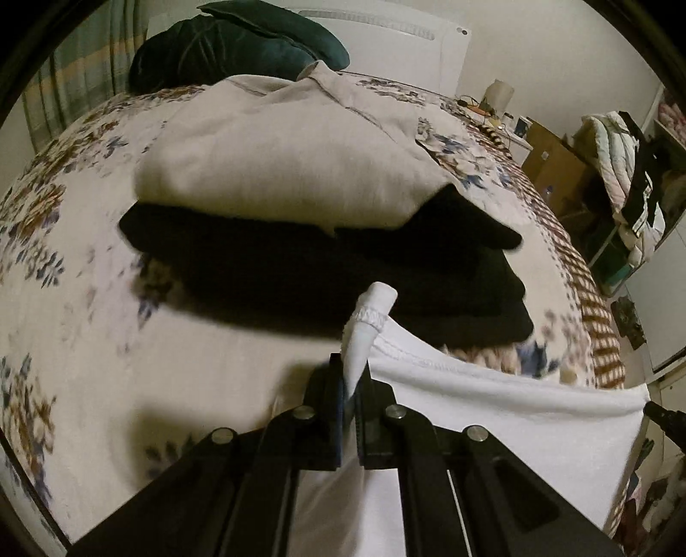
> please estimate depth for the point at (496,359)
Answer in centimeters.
22.5 cm.
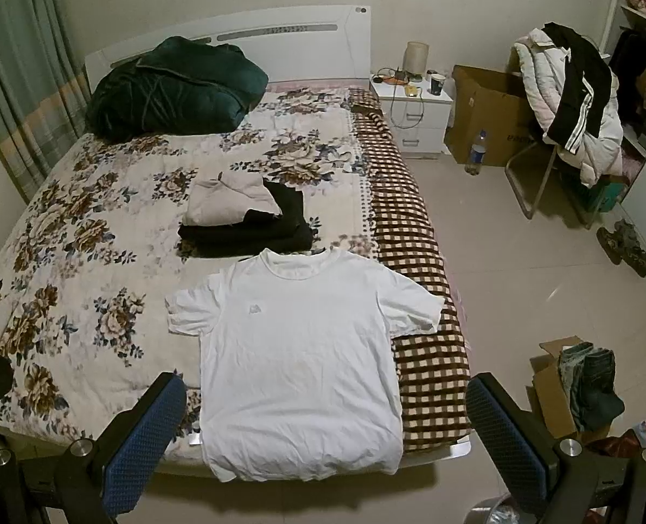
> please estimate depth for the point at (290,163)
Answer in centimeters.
121.2 cm.
